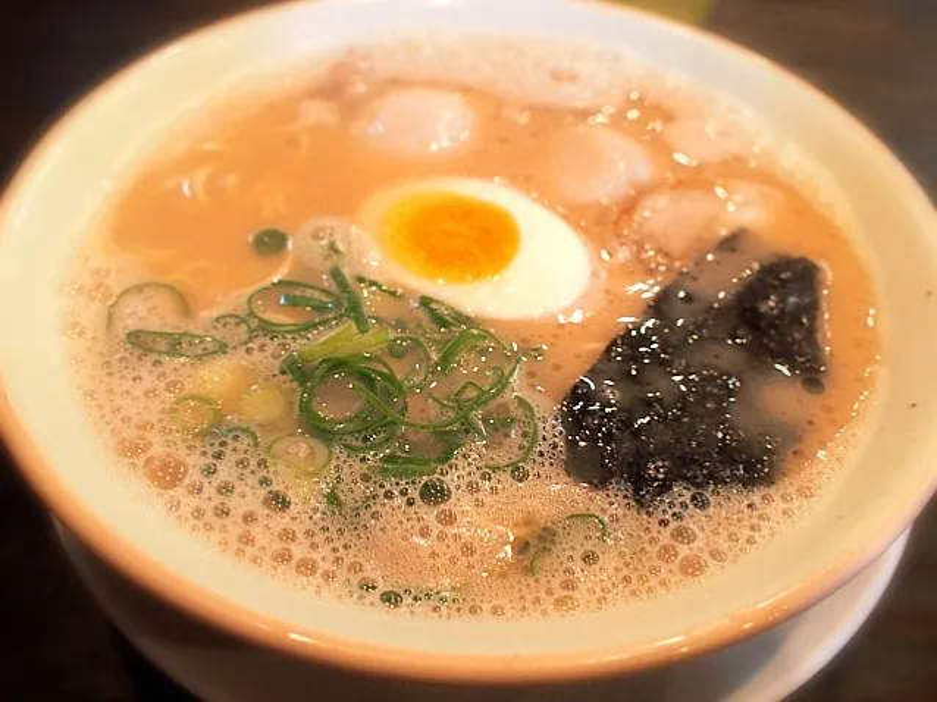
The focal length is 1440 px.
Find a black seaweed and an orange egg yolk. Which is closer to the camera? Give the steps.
Black seaweed: pixel (698, 379), depth ~ 30.0 cm
Orange egg yolk: pixel (450, 237), depth ~ 33.0 cm
Depths: 30.0 < 33.0
Closer to the camera: black seaweed
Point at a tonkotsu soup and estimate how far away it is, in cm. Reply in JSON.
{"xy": [476, 331], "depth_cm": 30.9}
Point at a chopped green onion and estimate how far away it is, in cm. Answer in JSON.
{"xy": [175, 344], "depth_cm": 29.9}
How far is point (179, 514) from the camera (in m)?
0.267
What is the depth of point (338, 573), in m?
0.262
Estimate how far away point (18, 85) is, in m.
0.398
